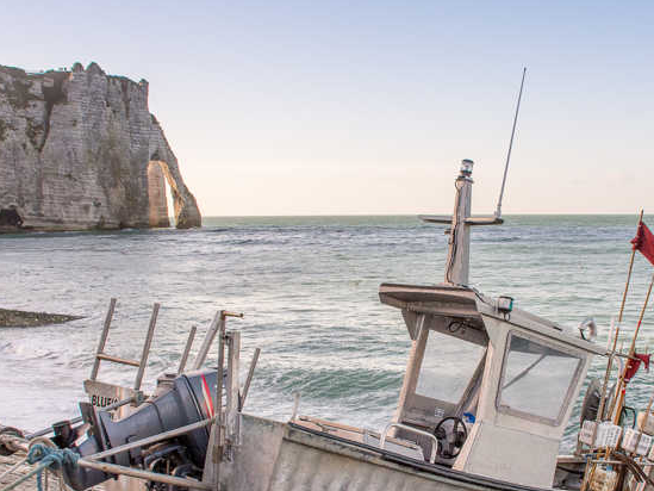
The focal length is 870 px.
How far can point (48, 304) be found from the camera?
115 ft

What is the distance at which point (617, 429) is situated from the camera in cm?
862

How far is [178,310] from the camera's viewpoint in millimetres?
34458

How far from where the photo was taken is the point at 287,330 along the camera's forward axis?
92.6 feet

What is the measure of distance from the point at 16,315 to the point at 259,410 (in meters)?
15.4

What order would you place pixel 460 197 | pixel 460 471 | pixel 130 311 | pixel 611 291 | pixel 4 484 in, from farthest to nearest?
pixel 611 291, pixel 130 311, pixel 4 484, pixel 460 197, pixel 460 471

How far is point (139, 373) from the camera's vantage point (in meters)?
7.03

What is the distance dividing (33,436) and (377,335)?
21.2 metres

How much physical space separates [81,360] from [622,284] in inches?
1236

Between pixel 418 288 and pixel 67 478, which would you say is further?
pixel 418 288

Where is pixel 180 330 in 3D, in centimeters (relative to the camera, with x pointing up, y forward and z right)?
(-284, 2919, -477)

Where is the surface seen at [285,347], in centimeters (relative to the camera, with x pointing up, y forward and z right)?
(-292, 2490, -116)

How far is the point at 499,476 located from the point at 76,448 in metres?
3.68

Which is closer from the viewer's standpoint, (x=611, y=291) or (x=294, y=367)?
(x=294, y=367)

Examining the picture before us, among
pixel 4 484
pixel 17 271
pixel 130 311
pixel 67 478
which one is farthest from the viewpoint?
pixel 17 271

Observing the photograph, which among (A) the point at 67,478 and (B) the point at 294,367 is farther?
(B) the point at 294,367

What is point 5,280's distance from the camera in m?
43.7

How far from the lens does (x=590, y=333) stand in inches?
332

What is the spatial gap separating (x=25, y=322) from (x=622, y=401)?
918 inches

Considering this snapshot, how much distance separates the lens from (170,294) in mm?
40803

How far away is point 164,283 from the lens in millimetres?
46642

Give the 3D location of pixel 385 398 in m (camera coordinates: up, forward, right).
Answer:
(-3.24, 18.21, 1.24)

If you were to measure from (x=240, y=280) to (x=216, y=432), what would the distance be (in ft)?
138
